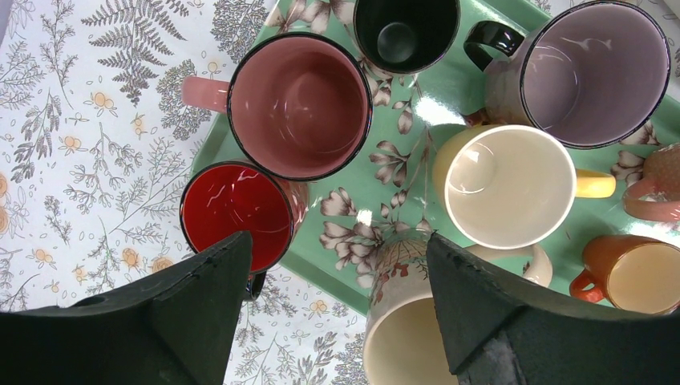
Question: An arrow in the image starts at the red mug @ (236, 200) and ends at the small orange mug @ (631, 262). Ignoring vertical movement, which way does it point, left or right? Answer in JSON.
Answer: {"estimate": "right"}

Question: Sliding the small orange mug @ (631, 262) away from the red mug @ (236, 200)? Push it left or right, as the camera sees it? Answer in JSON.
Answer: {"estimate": "right"}

